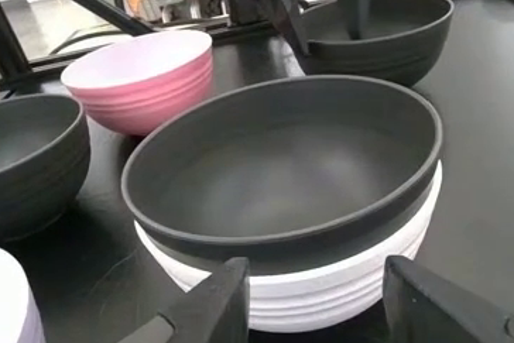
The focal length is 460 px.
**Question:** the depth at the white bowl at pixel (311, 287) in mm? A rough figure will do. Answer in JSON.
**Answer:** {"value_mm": 182}

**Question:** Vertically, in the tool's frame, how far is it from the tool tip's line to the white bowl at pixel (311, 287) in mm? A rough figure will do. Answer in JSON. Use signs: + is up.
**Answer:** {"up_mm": -42}

